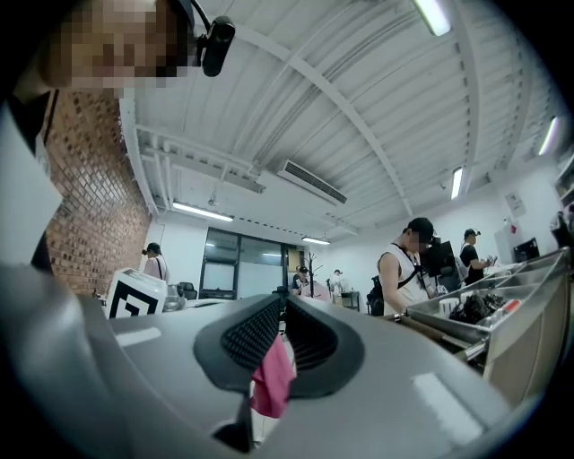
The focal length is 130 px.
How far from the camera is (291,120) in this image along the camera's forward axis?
5.288 feet

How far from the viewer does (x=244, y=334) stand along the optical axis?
0.199 feet

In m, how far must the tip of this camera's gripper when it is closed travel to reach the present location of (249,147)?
2.367

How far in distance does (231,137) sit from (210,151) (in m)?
0.472

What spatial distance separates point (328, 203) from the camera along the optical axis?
276.7cm

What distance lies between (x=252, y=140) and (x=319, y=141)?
1.035 m

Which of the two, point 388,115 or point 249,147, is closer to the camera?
point 388,115

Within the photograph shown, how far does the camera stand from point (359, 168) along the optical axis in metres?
2.186

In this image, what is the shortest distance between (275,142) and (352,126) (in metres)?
1.164

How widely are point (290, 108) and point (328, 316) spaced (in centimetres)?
206.6

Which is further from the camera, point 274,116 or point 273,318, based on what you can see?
point 274,116

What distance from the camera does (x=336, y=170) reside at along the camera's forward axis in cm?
230.3

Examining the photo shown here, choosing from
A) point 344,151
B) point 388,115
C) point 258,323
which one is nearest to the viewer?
point 258,323

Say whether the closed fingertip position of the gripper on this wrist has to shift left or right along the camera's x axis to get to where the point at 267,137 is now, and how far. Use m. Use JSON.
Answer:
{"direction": "left", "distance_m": 0.252}

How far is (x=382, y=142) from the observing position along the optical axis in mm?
1658

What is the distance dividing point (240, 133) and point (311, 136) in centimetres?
106.5

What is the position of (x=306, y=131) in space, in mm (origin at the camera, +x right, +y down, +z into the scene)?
(307, -1303, 1727)

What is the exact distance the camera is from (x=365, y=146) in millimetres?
1794

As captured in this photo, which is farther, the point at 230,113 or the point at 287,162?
the point at 287,162

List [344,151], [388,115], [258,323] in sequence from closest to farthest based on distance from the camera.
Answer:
[258,323] → [388,115] → [344,151]

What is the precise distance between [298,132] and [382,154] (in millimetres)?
1357

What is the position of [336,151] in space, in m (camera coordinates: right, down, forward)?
(0.837, -1.132, 1.973)

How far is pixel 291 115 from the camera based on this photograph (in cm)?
154.2

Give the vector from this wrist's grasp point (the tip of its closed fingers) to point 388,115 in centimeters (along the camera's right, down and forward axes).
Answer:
(142.2, -151.0, 117.7)

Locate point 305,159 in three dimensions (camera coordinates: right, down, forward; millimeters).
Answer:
(347, -1066, 2165)

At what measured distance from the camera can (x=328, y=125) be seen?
1.607 metres

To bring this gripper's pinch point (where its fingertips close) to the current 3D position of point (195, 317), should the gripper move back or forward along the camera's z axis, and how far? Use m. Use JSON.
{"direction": "back", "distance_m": 0.052}
